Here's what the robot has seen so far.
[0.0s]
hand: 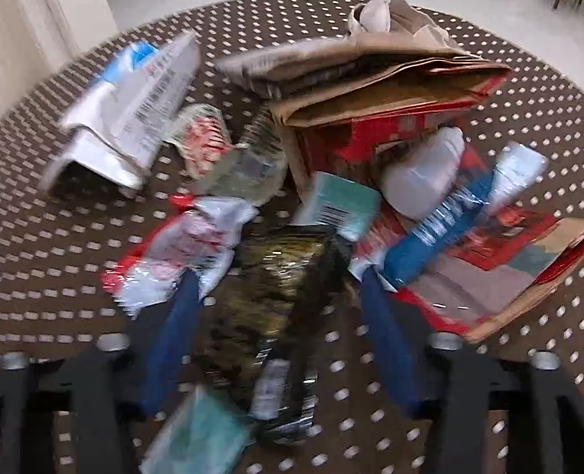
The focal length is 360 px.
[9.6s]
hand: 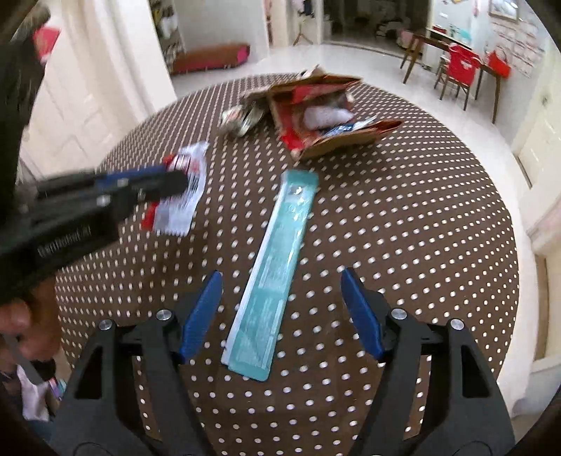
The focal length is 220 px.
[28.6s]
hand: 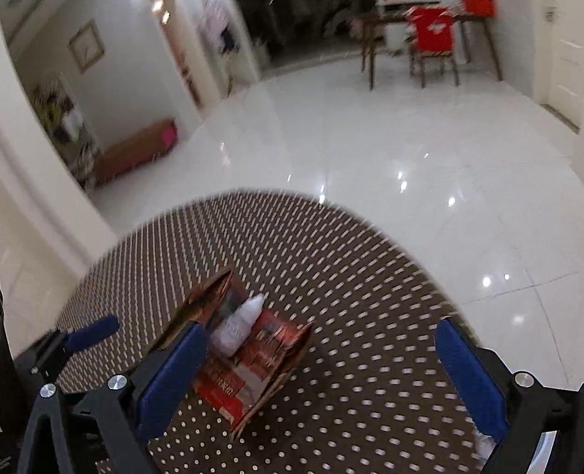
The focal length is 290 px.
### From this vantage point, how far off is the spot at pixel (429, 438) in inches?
5.4

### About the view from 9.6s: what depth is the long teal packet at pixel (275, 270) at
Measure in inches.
6.0

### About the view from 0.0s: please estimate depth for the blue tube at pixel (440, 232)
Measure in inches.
5.7

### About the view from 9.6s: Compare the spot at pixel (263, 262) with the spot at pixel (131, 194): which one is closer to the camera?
spot at pixel (131, 194)

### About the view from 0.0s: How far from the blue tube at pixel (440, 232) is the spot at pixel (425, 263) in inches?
0.6

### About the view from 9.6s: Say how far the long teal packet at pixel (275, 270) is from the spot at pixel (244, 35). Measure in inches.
138.2

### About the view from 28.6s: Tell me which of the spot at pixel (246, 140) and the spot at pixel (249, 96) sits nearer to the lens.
spot at pixel (246, 140)

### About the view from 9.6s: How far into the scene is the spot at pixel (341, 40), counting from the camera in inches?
131.2

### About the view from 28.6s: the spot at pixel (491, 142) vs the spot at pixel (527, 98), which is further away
spot at pixel (527, 98)

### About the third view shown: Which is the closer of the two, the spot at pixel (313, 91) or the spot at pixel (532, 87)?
spot at pixel (532, 87)

